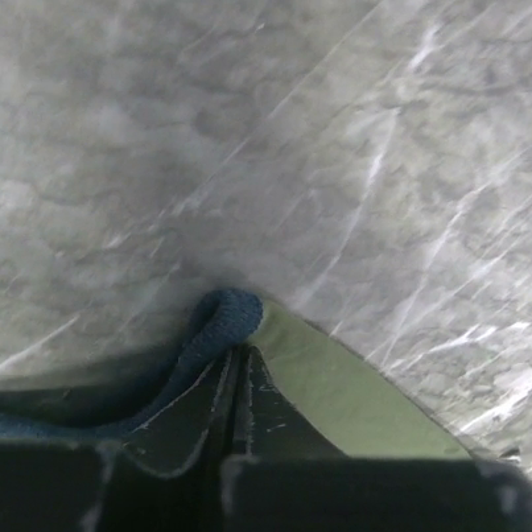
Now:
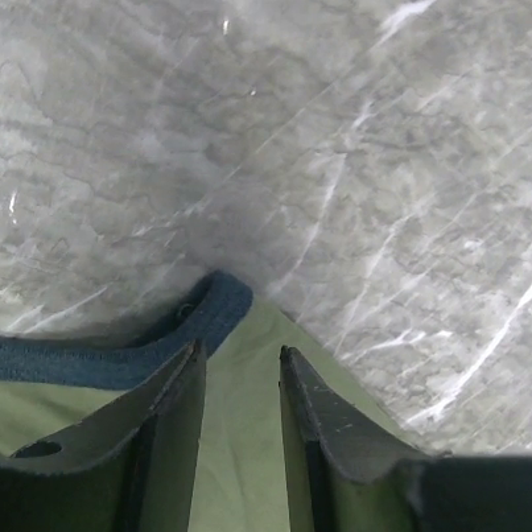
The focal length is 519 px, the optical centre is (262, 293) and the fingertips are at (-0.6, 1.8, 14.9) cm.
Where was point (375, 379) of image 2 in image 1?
[432, 384]
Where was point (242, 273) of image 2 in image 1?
[260, 282]
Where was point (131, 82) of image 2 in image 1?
[69, 26]
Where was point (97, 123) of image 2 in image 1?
[26, 95]
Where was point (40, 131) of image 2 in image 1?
out of view
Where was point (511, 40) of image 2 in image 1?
out of view
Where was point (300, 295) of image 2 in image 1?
[337, 299]
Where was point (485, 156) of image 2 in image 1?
out of view
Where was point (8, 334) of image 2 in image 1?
out of view
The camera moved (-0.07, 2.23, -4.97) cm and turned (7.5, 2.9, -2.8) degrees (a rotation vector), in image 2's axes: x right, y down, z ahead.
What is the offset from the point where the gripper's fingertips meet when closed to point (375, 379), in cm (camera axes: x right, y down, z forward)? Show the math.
Same point in image 1: (432, 384)
Lens distortion: small
With the camera's turn undone = (432, 384) rotated by (-7.5, -2.9, 2.8) degrees = (402, 462)
Parallax in y = 462 - 379 = 83 px
Pixels from centre = 462 - 293 = 169 px
Depth = (focal length · move down - pixels from centre · move ahead) / parallax = (519 · 2.23 - 169 · (-4.97)) / 83 = (1157.37 - (-839.93)) / 83 = 1997.3 / 83 = 24.1 cm
Right of the camera = (x - centre x) · depth / focal length = (375 - 262) · 24.1 / 519 = 5.2 cm
Down from the camera = (y - centre y) · depth / focal length = (379 - 293) · 24.1 / 519 = 4.0 cm
Offset = (right, down, depth) - fingertips = (5.2, 4.0, 24.1) - (-0.6, 1.8, 14.9) = (5.8, 2.2, 9.2) cm
Between the fingers? no
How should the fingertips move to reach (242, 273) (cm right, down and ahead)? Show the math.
Same point in image 1: (260, 282)
Lens distortion: small
With the camera's turn undone = (260, 282) rotated by (-7.5, -2.9, 2.8) degrees = (232, 349)
Parallax in y = 349 - 273 = 76 px
Pixels from centre = 349 - 293 = 56 px
Depth = (focal length · move down - pixels from centre · move ahead) / parallax = (519 · 2.23 - 56 · (-4.97)) / 76 = (1157.37 - (-278.32)) / 76 = 1435.69 / 76 = 18.9 cm
Right of the camera = (x - centre x) · depth / focal length = (242 - 262) · 18.9 / 519 = -0.7 cm
Down from the camera = (y - centre y) · depth / focal length = (273 - 293) · 18.9 / 519 = -0.7 cm
Offset = (right, down, depth) - fingertips = (-0.7, -0.7, 18.9) - (-0.6, 1.8, 14.9) = (-0.1, -2.5, 4.0) cm
Between the fingers? no
